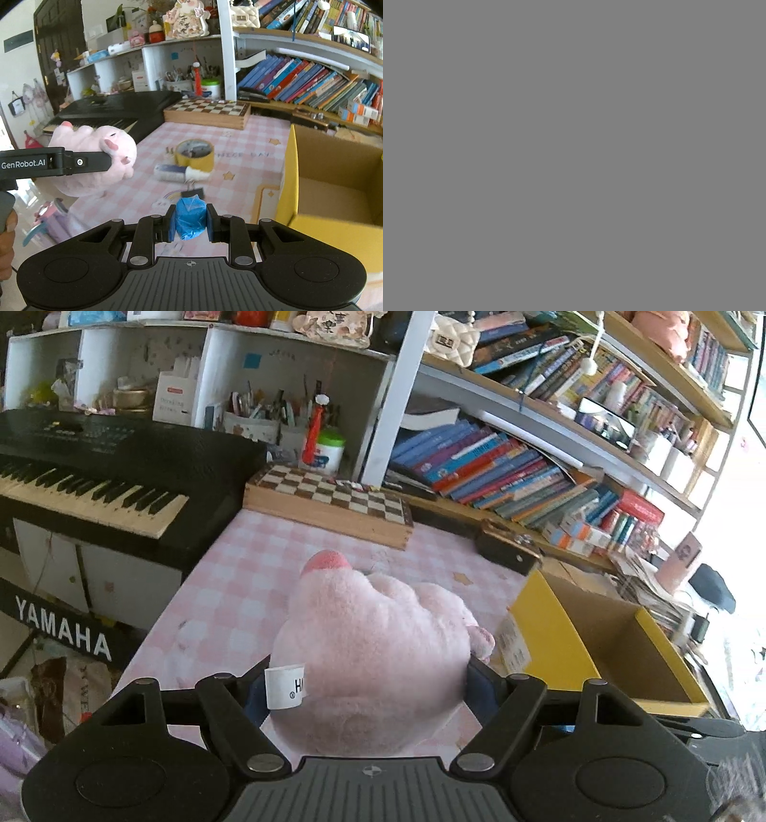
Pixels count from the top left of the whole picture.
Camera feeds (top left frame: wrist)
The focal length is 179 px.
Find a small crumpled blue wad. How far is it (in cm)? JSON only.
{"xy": [190, 220], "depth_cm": 11.8}
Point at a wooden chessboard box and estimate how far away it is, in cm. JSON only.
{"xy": [208, 112], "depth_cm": 55.6}
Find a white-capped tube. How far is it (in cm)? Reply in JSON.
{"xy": [177, 173], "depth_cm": 35.3}
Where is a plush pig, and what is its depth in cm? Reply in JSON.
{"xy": [95, 148], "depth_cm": 15.0}
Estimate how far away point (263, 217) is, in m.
0.280
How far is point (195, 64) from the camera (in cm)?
61.7
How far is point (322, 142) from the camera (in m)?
0.274
